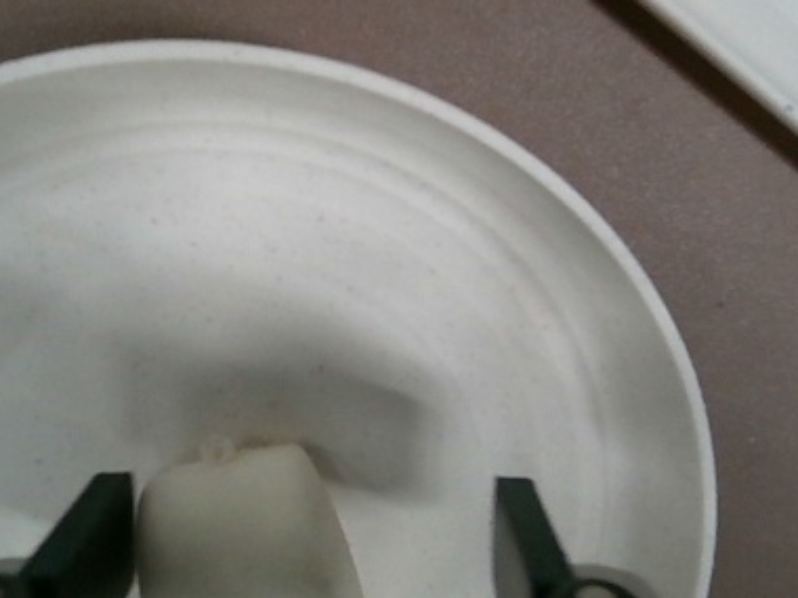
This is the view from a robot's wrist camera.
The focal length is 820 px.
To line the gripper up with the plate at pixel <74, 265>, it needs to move 0.04 m left.
